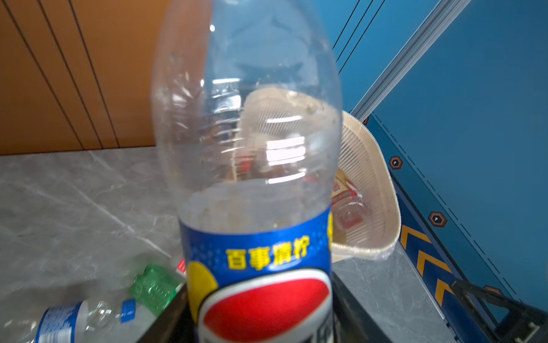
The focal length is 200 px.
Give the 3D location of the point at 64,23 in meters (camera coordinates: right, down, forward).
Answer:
(-0.325, -0.214, 0.294)

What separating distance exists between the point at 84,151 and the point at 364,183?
628mm

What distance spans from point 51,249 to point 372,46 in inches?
33.83

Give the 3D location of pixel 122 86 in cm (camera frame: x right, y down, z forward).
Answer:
(-31.3, -16.4, 40.1)

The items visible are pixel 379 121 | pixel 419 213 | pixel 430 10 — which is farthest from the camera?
pixel 379 121

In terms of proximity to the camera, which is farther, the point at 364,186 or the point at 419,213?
the point at 419,213

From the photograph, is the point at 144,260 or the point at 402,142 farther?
the point at 402,142

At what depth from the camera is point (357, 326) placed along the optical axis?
0.068 metres

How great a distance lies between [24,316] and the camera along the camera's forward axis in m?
0.309

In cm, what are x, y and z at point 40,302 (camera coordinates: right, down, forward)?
(-38.7, 20.3, 32.2)

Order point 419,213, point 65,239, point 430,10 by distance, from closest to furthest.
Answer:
point 65,239
point 430,10
point 419,213

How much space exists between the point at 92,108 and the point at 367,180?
0.569 m

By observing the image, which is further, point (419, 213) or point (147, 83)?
point (419, 213)

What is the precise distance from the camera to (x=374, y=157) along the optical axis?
359 mm

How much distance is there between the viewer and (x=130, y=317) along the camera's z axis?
13.04 inches

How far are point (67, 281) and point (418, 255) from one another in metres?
0.908

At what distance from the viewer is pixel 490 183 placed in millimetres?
529

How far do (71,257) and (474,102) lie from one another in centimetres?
95.3

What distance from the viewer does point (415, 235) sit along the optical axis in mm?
695

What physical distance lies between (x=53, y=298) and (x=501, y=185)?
949 millimetres

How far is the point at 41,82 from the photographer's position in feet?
1.115

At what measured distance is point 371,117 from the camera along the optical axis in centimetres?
77.9

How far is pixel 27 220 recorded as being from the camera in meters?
0.366
